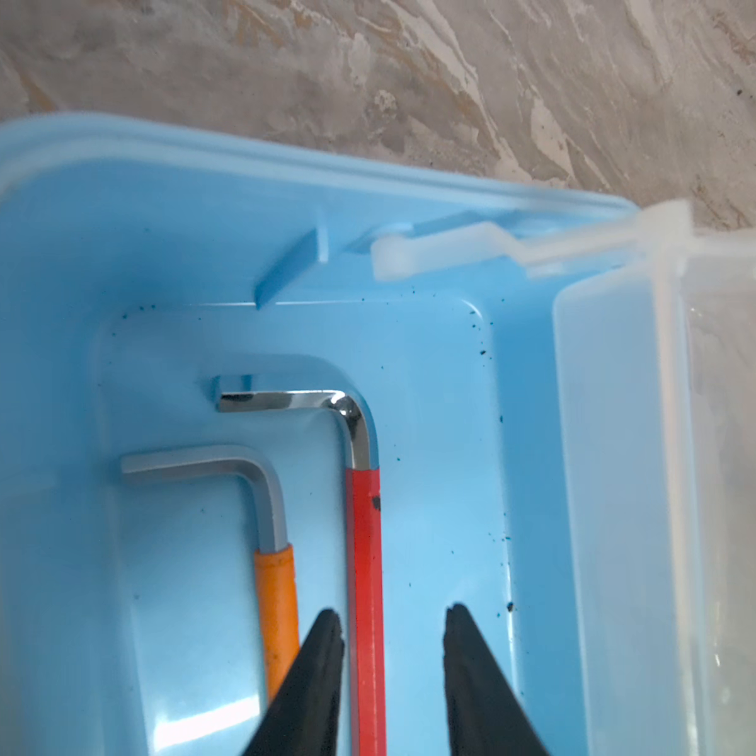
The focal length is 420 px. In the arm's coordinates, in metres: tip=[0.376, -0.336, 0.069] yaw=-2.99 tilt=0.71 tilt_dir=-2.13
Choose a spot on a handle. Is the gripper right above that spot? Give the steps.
Handle: pixel (363, 531)
Spot straight below the gripper: (311, 565)
Error right in the image: about 0.016 m
Error up in the image: about 0.009 m
Image right, in the arm's axes = (cos(yaw), sin(yaw)) = (cos(-2.99), sin(-2.99)) = (-0.989, -0.151)
Image up, in the arm's axes = (-sin(yaw), cos(yaw)) = (0.151, -0.989)
Move = error right * image right + error up * image up = 0.016 * (-0.989, -0.151) + 0.009 * (0.151, -0.989) = (-0.014, -0.011) m
New position = tip + move = (0.376, -0.336) + (-0.014, -0.011) = (0.362, -0.347) m
Distance to move = sqrt((-0.014)^2 + (-0.011)^2) = 0.018 m
Lined up (within 0.02 m)? 0.018 < 0.02, so yes
